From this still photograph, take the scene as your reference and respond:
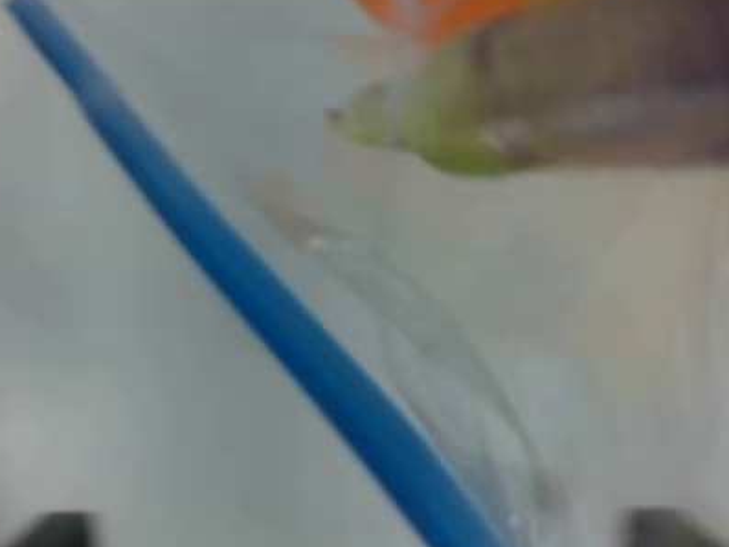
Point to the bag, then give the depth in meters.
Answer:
(562,226), 0.328 meters

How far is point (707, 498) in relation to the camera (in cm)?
29.2

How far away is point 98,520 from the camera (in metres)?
0.55

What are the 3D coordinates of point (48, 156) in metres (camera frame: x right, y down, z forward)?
(-0.174, -0.064, 0.607)

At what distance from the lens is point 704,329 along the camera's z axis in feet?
0.96

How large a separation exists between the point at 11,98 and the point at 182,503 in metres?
0.29

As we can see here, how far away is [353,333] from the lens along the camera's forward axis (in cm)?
38.7

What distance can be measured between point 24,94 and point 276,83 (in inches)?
10.05

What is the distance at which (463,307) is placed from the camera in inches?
13.91

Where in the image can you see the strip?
[270,320]

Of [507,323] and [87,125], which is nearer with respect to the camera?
[507,323]

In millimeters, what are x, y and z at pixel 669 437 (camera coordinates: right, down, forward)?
(82, 44, 300)

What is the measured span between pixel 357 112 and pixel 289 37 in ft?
0.19

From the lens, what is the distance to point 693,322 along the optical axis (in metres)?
0.30

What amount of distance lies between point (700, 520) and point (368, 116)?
6.94 inches

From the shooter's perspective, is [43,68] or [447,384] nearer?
[447,384]

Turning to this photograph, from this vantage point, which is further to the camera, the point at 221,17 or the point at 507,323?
the point at 221,17

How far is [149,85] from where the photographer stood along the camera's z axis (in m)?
0.51

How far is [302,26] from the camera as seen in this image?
42.5cm
